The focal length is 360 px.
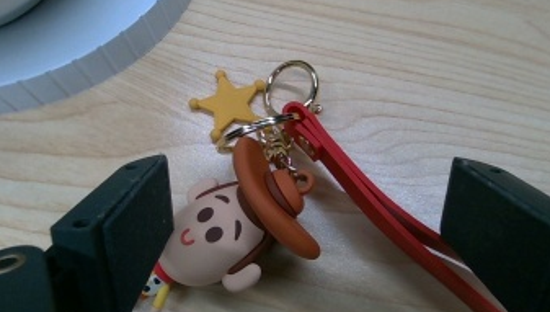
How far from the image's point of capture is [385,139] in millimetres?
134

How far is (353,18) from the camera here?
0.514 ft

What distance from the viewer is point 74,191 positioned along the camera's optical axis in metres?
0.13

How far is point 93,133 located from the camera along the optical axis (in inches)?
5.35

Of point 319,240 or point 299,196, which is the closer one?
point 299,196

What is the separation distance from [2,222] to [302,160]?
0.11 meters

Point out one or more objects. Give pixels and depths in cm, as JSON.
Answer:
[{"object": "yellow star", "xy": [229, 103], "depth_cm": 13.8}, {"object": "red strap", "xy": [374, 206], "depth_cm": 10.2}]

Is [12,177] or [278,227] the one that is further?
[12,177]

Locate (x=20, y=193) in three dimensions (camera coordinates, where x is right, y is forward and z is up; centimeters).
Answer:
(-9.1, 12.7, -1.3)

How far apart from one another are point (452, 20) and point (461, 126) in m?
0.05

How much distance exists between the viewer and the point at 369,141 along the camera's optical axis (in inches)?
5.25

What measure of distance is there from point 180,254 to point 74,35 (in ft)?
0.32

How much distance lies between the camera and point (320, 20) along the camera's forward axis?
15.7 centimetres

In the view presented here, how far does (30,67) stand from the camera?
131 millimetres

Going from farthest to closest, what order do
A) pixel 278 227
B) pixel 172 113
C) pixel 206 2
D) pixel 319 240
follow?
pixel 206 2
pixel 172 113
pixel 319 240
pixel 278 227

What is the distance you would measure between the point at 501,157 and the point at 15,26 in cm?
19.2

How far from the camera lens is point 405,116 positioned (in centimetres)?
13.7

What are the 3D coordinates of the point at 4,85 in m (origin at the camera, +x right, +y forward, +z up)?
(-0.097, 0.128, 0.025)
